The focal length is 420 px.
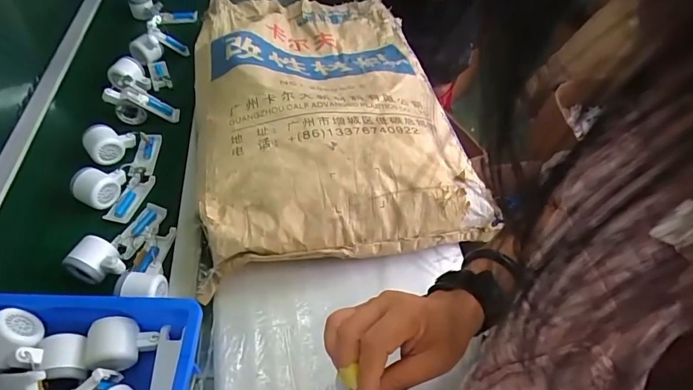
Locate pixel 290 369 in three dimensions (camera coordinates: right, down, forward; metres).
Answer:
(-0.073, 0.226, 0.535)

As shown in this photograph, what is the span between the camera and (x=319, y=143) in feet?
2.049

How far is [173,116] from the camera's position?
0.836 meters

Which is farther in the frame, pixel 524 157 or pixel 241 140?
pixel 524 157

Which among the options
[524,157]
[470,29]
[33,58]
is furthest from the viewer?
[524,157]

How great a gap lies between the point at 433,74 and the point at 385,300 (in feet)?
3.856

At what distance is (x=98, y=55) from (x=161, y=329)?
2.361 ft

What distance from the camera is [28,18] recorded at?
1338 mm

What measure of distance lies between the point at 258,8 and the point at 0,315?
31.71 inches

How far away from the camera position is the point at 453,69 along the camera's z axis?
140.4 centimetres

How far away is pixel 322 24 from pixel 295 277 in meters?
0.687

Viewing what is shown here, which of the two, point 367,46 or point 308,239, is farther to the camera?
point 367,46

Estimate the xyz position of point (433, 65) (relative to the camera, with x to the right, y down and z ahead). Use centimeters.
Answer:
(26.8, -40.2, 133.0)

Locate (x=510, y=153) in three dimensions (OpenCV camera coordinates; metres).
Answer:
(0.717, -0.183, 1.896)

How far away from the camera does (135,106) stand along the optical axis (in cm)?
79.2

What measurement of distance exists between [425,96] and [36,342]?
72.8 centimetres

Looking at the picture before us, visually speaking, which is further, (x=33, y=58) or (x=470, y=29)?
(x=33, y=58)

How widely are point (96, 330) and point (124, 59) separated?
0.588 m

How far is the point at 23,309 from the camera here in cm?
49.9

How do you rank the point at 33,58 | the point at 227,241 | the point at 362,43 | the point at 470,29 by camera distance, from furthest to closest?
the point at 33,58
the point at 470,29
the point at 362,43
the point at 227,241

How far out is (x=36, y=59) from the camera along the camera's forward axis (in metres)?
1.496

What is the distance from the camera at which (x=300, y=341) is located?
55.6 cm

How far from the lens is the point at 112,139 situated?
731mm
